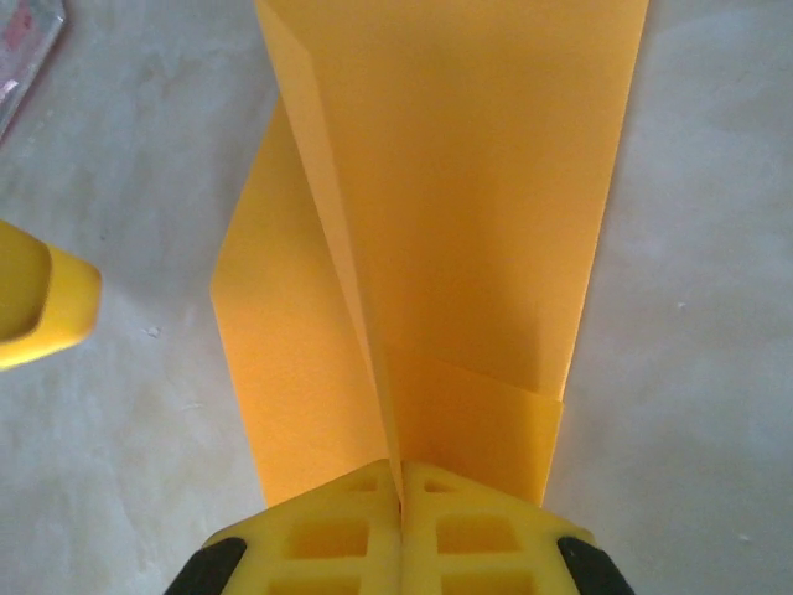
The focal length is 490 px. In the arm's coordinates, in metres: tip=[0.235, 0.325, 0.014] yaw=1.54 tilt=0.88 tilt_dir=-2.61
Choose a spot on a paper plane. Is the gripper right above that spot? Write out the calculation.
Paper plane: pixel (471, 223)
Going straight down, the gripper lands at: (408, 485)
Error right in the picture ≈ 0.016 m
Error up in the picture ≈ 0.051 m
Picture right, in the arm's axes = (cos(yaw), sin(yaw)) = (cos(1.54), sin(1.54)) = (0.031, 1.000)
Picture up, in the arm's axes = (-sin(yaw), cos(yaw)) = (-1.000, 0.031)
Move = error right × picture right + error up × picture up = 0.016 × (0.031, 1.000) + 0.051 × (-1.000, 0.031) = (-0.051, 0.018) m
Target = tip + move = (0.235, 0.325) + (-0.051, 0.018) = (0.184, 0.343) m
Distance to move = √((-0.051)² + 0.018²) = 0.054 m
Lined up (within 0.02 m)? 0.054 ≥ 0.02, so no
